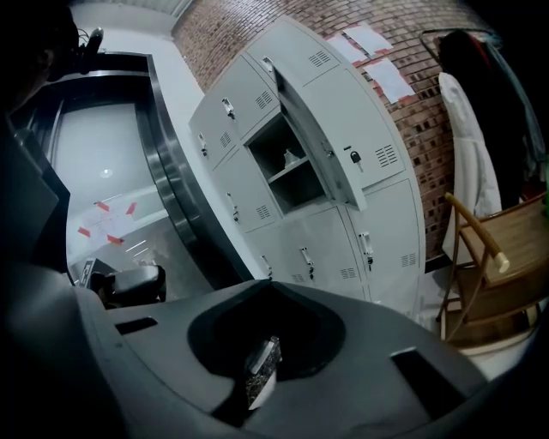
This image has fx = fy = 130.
What is the depth value of the door at (x=343, y=138)? I need it in centimetres. Somewhere near 39.2 centimeters.
Can you see whether the spot at (x=170, y=247) or the shelf at (x=289, y=169) is farther from the camera? The spot at (x=170, y=247) is farther.
Depth check: which is nearer the camera, the spot at (x=260, y=188) or the spot at (x=259, y=275)? Looks like the spot at (x=260, y=188).
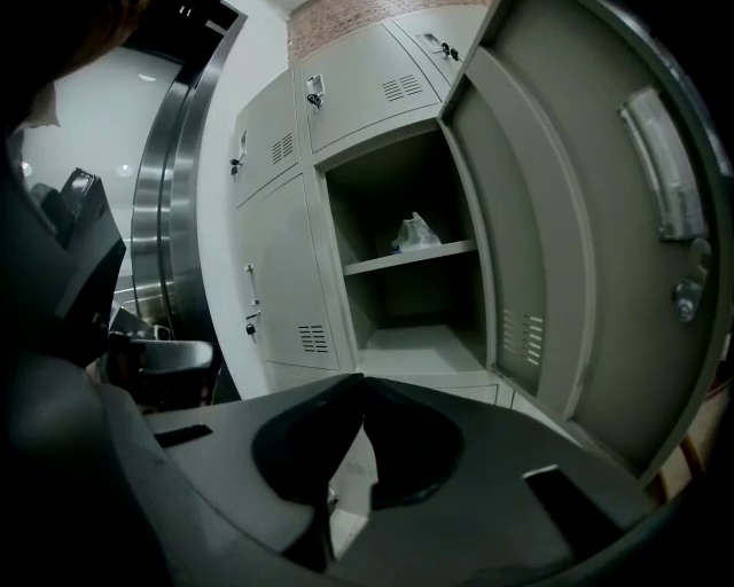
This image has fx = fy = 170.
What is the depth value of the small pale bag at (x=414, y=234)? I need it in centimetres. Somewhere near 35.1 centimeters.
Can you see whether the spot at (x=290, y=181) or the spot at (x=457, y=159) is farther from the camera? The spot at (x=290, y=181) is farther.
Depth check: which is nearer the camera, the spot at (x=390, y=157) or the spot at (x=372, y=257)? Looks like the spot at (x=390, y=157).
